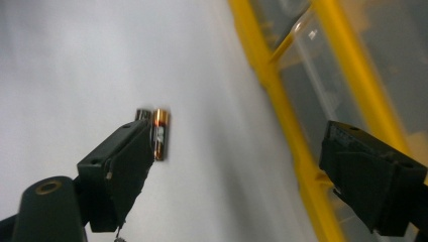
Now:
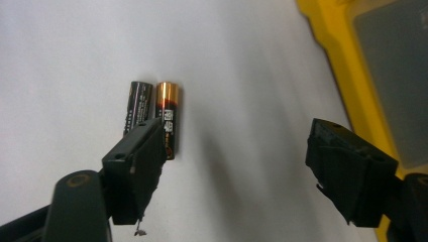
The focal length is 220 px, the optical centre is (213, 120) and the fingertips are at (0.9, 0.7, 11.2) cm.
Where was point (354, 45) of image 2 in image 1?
[280, 87]
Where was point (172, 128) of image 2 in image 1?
[163, 140]
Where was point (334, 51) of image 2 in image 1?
[269, 90]
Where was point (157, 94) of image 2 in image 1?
[154, 117]
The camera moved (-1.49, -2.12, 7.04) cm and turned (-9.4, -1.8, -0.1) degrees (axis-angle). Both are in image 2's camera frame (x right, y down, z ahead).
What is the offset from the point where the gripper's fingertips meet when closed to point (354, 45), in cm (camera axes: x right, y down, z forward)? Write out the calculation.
In image 1: (280, 87)
Lens distortion: small
Without the rotation = (280, 87) rotated by (9.4, 1.8, 0.1) degrees = (291, 48)
Shift in x = 291 - 354 = -63 px
Pixels from centre = 291 - 213 = 78 px
Depth = (focal length × move right - pixels from centre × move ahead) / shift = (220 × (-1.49) - 78 × 7.04) / (-63) = (-327.8 - 549.12) / (-63) = -876.92 / (-63) = 13.9 cm
Right of the camera = (x - centre x) × depth / focal length = (354 - 213) × 13.9 / 220 = 8.9 cm
Down from the camera = (y - centre y) × depth / focal length = (45 - 120) × 13.9 / 220 = -4.7 cm
From the fingertips = (right, down, depth) - fingertips = (8.9, -4.7, 13.9) - (0.9, 0.7, 11.2) = (8.0, -5.4, 2.7) cm
Would closing now pinch that exact spot? no
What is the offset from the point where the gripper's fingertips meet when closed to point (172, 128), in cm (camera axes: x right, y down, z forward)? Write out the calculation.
In image 1: (163, 140)
Lens distortion: small
Without the rotation = (163, 140) rotated by (9.4, 1.8, 0.1) degrees = (170, 104)
Shift in y = 104 - 128 = -24 px
Pixels from centre = 104 - 120 = -16 px
Depth = (focal length × move down - pixels from centre × move ahead) / shift = (220 × (-2.12) - (-16) × 7.04) / (-24) = (-466.4 - (-112.64)) / (-24) = -353.76 / (-24) = 14.7 cm
Right of the camera = (x - centre x) × depth / focal length = (172 - 213) × 14.7 / 220 = -2.7 cm
Down from the camera = (y - centre y) × depth / focal length = (128 - 120) × 14.7 / 220 = 0.5 cm
From the fingertips = (right, down, depth) - fingertips = (-2.7, 0.5, 14.7) - (0.9, 0.7, 11.2) = (-3.6, -0.2, 3.5) cm
Would closing now pinch that exact spot? no
